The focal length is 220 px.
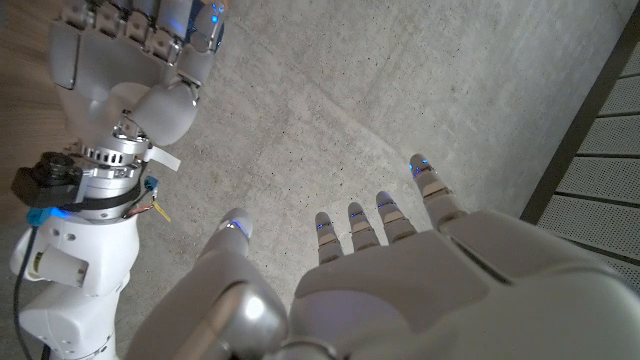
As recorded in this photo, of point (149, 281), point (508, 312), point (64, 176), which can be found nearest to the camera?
point (508, 312)

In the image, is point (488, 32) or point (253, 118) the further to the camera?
point (488, 32)

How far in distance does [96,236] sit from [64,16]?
0.177 m

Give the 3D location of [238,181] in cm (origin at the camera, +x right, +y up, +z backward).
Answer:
(-27.4, 2.9, -73.5)

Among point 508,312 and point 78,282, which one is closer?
point 508,312

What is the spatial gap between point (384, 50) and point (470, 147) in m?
0.558

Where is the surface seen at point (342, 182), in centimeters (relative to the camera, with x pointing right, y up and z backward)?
(8.1, 3.0, -84.1)

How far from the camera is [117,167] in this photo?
0.726 ft

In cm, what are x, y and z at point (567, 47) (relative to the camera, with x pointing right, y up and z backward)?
(118.8, 63.6, -106.9)

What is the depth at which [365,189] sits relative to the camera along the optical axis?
2.862 feet

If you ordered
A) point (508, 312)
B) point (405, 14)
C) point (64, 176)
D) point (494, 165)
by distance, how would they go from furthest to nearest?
point (494, 165) > point (405, 14) > point (64, 176) > point (508, 312)

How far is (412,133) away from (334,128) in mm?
338

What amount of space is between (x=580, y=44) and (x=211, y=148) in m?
1.745

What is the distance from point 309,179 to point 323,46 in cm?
42.5

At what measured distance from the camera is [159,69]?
0.657 ft

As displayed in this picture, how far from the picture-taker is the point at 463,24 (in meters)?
0.904

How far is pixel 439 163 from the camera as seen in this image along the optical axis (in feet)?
3.153

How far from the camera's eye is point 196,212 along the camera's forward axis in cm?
70.6

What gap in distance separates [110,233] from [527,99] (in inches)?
59.96

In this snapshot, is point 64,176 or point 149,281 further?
point 149,281

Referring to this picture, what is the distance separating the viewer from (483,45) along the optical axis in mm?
947

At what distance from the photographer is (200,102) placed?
26.75 inches

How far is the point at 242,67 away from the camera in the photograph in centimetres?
70.2
